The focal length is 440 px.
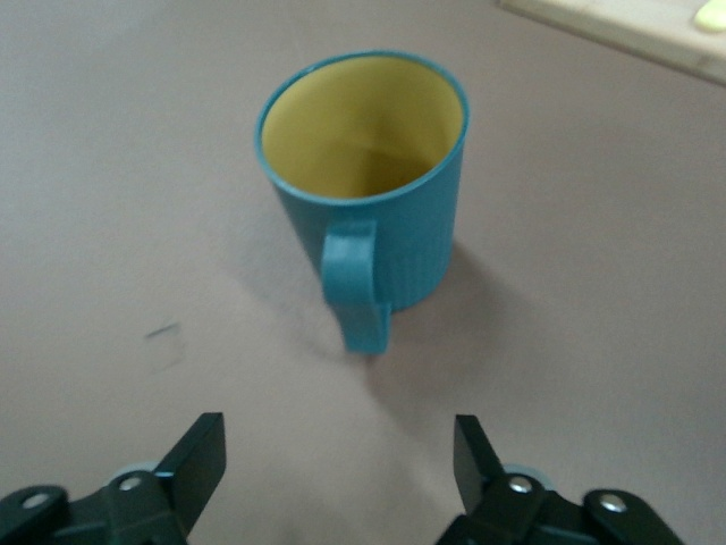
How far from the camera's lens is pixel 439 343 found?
219 mm

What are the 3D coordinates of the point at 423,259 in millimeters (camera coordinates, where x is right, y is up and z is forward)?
(25, 8, 191)

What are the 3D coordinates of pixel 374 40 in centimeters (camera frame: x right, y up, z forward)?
(0.7, 18.9, 34.8)

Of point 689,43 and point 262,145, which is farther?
point 689,43

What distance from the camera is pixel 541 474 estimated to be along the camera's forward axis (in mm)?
184

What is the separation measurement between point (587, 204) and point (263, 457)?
0.218 m

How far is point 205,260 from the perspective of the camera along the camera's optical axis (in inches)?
10.26

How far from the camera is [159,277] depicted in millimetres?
258

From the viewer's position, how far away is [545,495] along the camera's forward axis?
0.344 feet

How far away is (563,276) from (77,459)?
259 mm

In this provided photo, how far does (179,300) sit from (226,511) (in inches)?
4.54

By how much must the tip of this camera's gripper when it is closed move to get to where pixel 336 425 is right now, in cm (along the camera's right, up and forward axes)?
(-0.4, -0.7, 4.1)

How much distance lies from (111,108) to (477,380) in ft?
1.123

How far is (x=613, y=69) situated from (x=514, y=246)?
0.165 m

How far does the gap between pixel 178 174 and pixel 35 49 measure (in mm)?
246

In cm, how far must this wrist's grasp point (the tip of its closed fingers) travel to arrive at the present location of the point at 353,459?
3.8

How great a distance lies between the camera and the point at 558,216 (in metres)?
0.247

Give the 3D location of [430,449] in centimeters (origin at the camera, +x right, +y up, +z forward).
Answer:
(2.8, -7.6, 19.5)

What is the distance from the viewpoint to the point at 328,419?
20.7 cm

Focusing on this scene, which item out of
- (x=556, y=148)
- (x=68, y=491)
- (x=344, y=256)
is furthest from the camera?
(x=556, y=148)

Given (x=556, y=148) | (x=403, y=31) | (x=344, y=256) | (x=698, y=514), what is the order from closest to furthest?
(x=344, y=256)
(x=698, y=514)
(x=556, y=148)
(x=403, y=31)

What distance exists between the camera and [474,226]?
0.251m

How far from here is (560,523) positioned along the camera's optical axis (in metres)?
0.100

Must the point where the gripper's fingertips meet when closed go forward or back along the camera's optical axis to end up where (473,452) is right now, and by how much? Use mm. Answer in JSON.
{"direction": "back", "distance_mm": 39}

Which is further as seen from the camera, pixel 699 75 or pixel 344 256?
pixel 699 75

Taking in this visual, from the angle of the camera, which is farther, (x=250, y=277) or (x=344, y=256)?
(x=250, y=277)

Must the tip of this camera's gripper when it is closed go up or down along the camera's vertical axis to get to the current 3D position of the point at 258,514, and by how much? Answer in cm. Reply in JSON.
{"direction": "down", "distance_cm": 4.1}
